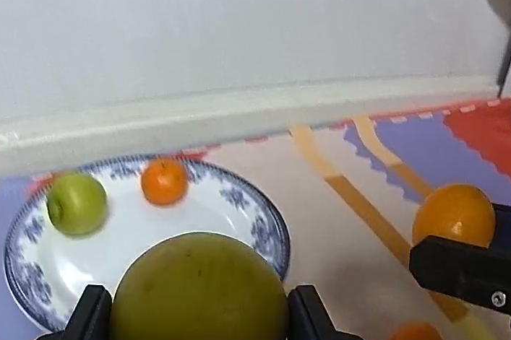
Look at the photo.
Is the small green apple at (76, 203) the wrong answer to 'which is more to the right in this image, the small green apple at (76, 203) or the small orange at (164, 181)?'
yes
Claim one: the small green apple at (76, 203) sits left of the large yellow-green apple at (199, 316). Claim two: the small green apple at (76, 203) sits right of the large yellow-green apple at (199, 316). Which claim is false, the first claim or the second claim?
the second claim
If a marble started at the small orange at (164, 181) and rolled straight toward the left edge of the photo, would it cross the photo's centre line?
no
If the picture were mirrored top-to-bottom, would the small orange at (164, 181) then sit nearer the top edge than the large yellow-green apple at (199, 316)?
no
